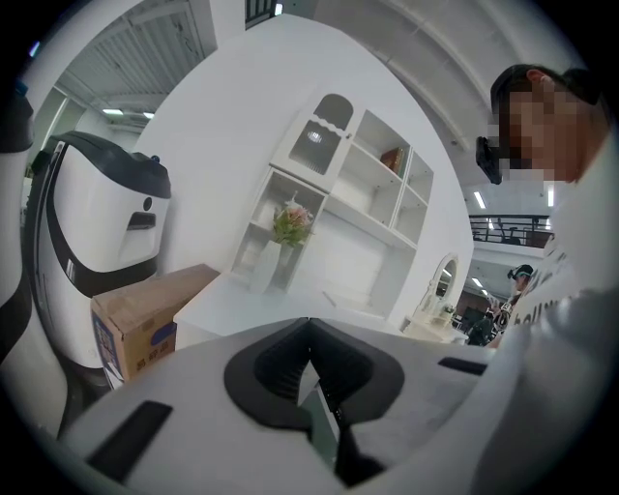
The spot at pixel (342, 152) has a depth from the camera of 626 mm.
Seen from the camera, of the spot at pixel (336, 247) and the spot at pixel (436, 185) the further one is the spot at pixel (436, 185).
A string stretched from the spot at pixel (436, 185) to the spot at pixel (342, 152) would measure 1320 mm.
